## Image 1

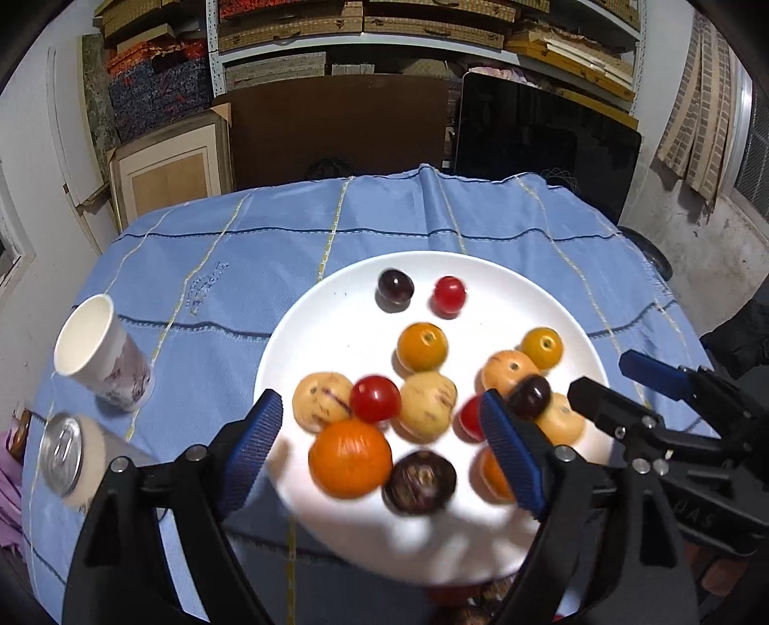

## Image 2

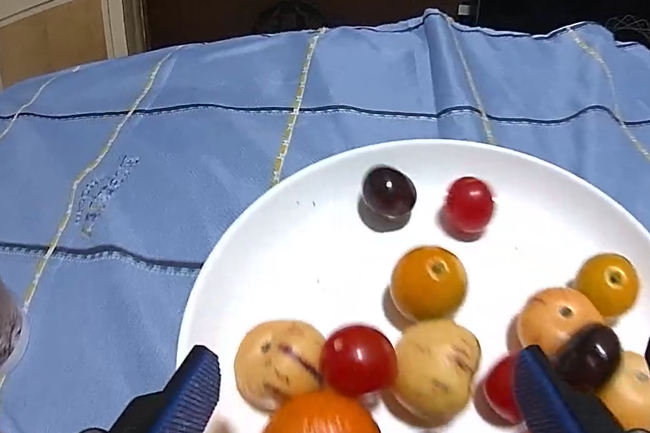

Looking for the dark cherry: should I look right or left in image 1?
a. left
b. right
b. right
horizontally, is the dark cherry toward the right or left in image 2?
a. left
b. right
b. right
